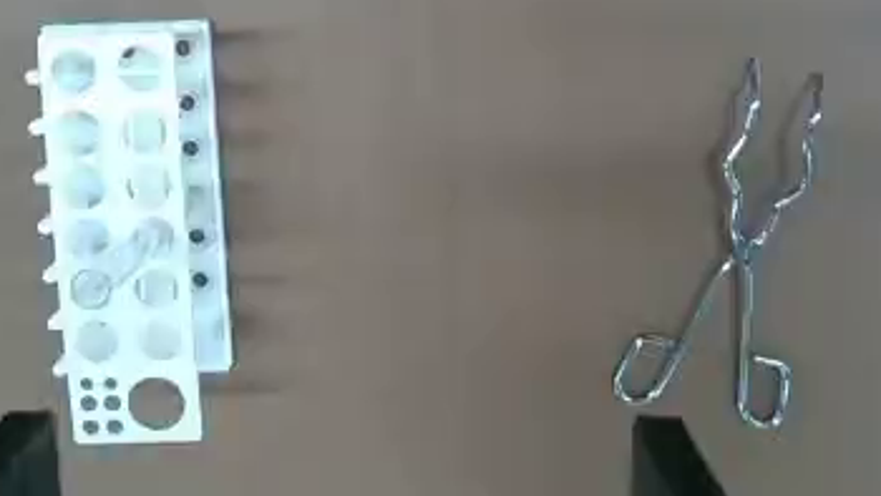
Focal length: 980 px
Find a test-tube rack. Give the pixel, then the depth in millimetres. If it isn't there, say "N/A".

(129, 230), 508 millimeters

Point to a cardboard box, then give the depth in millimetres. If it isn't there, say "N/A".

N/A

